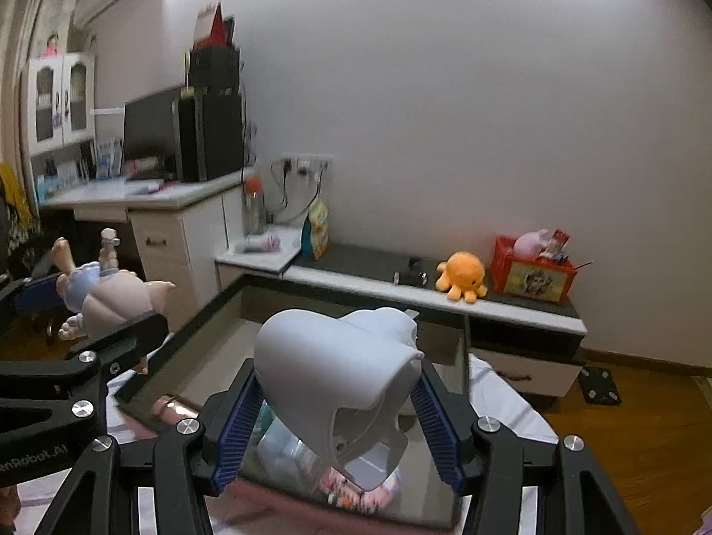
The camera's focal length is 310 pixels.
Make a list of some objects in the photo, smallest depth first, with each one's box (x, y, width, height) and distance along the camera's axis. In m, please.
red box: [489, 236, 88, 68], 0.980 m
pink plush toy: [514, 229, 35, 30], 0.991 m
orange octopus plush toy: [435, 252, 52, 51], 0.994 m
black computer tower: [173, 90, 70, 93], 1.009 m
black computer monitor: [123, 85, 60, 87], 1.216 m
clear plastic bottle: [243, 174, 23, 61], 1.326 m

